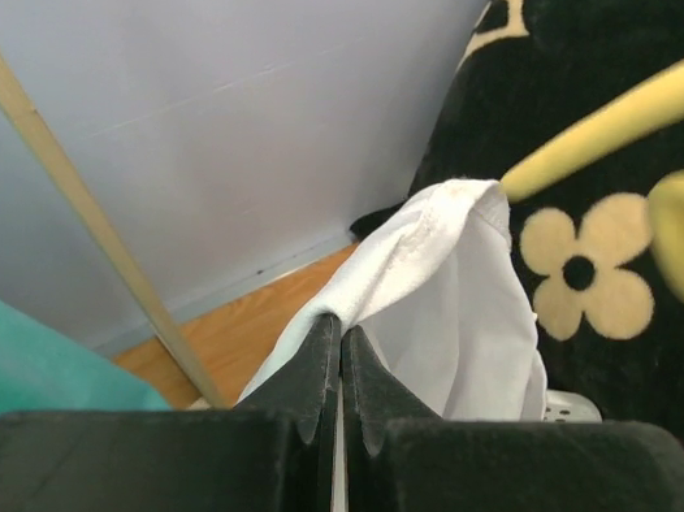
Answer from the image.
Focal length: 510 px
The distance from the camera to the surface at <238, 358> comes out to 553 millimetres.
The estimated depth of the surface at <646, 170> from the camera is 310 millimetres.
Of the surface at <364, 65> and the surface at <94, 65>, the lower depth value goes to the surface at <94, 65>.
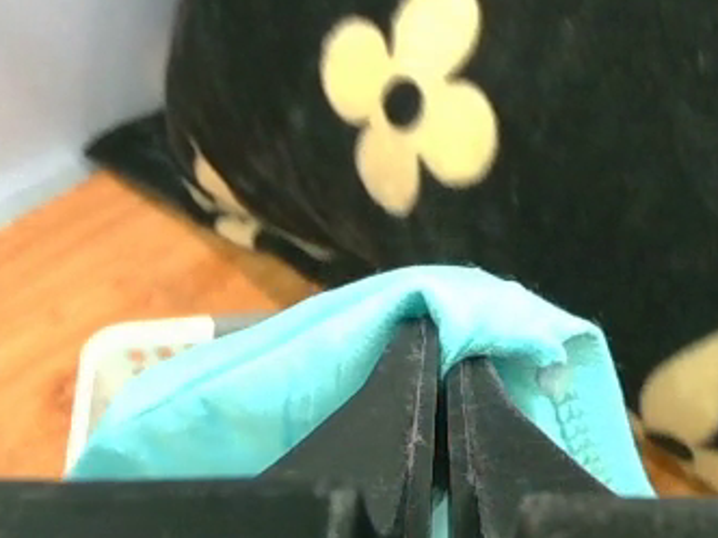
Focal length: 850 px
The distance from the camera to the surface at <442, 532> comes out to 96 millimetres.
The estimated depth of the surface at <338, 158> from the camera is 449 millimetres.
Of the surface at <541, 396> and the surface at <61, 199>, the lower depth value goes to the surface at <541, 396>.
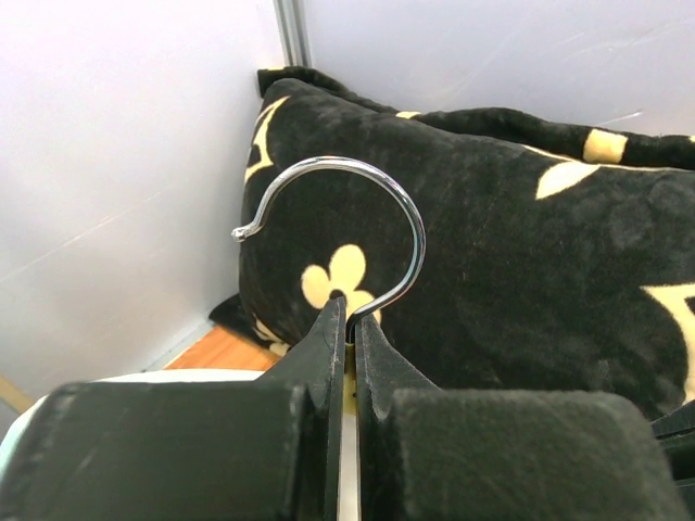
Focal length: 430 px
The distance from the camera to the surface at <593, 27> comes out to 407 millimetres.
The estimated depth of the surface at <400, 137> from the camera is 448 millimetres.
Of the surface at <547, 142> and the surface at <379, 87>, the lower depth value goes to the surface at <547, 142>.
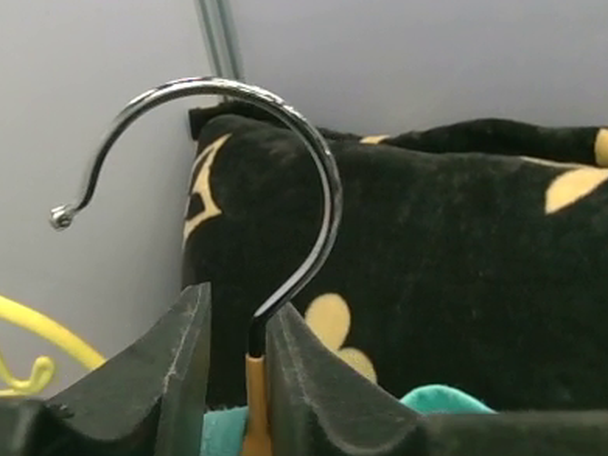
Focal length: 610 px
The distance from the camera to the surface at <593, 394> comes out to 409 millimetres.
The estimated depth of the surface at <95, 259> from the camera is 688 millimetres.
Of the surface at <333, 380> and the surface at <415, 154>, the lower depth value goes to the surface at <333, 380>.
